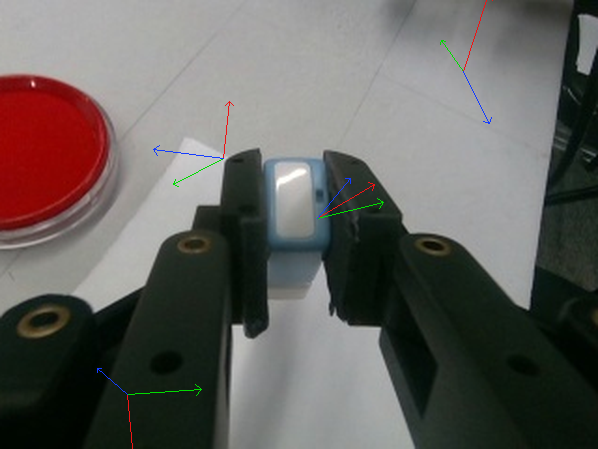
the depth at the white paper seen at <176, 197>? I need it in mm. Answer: 174 mm or so.
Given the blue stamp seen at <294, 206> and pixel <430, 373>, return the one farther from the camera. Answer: The blue stamp seen at <294, 206> sits farther back.
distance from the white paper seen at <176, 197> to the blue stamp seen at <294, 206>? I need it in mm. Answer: roughly 88 mm
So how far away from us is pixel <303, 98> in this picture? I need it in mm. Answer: I'd estimate 219 mm.
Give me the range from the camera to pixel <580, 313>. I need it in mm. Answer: Approximately 69 mm.
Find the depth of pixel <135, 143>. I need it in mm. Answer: Approximately 182 mm.
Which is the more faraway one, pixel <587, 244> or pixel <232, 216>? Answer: pixel <587, 244>
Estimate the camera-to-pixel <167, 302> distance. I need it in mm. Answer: I'd say 63 mm.
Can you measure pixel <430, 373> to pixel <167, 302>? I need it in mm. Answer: Estimated: 49 mm.
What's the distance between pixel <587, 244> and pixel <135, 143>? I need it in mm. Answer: roughly 1243 mm
